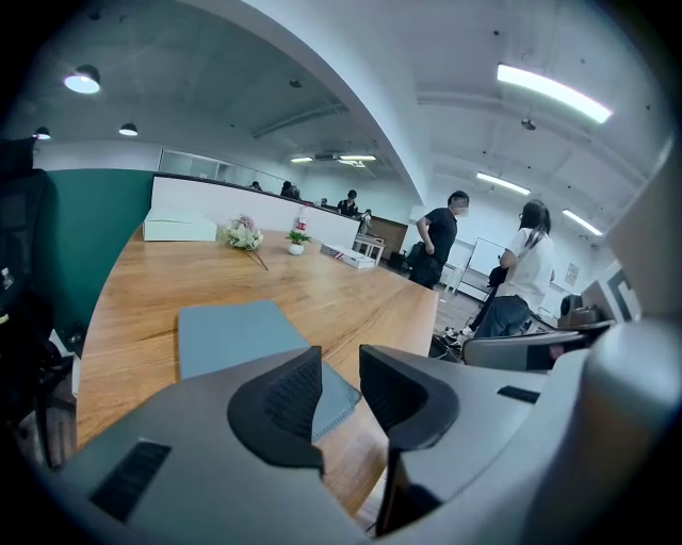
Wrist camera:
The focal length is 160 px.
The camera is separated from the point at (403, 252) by 15.2 feet.
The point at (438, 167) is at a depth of 12.2 feet.
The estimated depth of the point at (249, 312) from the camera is 0.8 feet.
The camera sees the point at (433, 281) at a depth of 4.9 feet.
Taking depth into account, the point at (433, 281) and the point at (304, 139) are 18.0 feet apart.
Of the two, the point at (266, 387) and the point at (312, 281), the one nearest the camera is the point at (266, 387).
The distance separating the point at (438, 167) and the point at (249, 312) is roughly 18.0 feet.
